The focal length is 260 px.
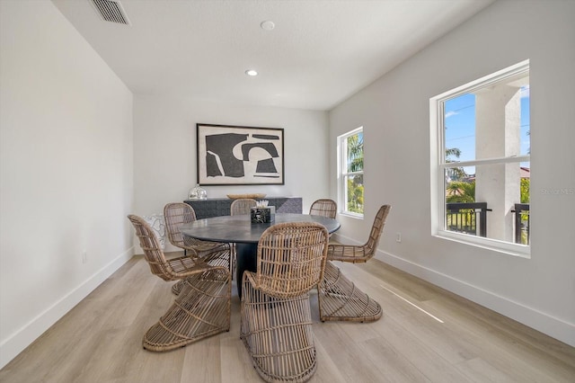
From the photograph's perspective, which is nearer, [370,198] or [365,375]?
[365,375]

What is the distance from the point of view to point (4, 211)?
167 cm

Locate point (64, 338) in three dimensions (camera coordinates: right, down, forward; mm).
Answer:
(-1606, 1057, 1895)

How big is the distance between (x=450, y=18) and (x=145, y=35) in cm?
288

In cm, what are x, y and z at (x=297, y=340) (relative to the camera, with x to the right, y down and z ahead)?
(7, 95, 167)

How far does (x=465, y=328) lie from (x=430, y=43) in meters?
2.75

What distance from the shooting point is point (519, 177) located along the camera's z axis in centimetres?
218

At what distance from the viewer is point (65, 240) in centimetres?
231

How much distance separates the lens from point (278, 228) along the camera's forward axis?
56.1 inches

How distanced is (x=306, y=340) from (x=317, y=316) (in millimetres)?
540

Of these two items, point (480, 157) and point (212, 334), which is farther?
point (480, 157)

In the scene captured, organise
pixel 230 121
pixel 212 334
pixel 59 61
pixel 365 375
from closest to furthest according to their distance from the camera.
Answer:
pixel 365 375, pixel 212 334, pixel 59 61, pixel 230 121

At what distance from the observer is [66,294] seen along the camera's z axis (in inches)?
90.4

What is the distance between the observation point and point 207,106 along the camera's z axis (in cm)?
463

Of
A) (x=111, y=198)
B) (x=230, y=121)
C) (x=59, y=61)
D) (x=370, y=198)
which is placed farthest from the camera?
(x=230, y=121)

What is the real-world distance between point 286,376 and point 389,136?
3.04m

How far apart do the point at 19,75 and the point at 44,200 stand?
0.89 meters

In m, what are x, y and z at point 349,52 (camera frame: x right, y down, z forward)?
(0.69, -1.56, 2.96)

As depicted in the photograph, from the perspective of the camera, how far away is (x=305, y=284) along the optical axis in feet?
5.23

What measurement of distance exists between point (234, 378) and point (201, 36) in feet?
9.47

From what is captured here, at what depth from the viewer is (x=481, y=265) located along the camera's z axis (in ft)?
7.72

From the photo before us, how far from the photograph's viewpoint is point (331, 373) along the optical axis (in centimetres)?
152

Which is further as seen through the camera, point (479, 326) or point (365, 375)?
point (479, 326)
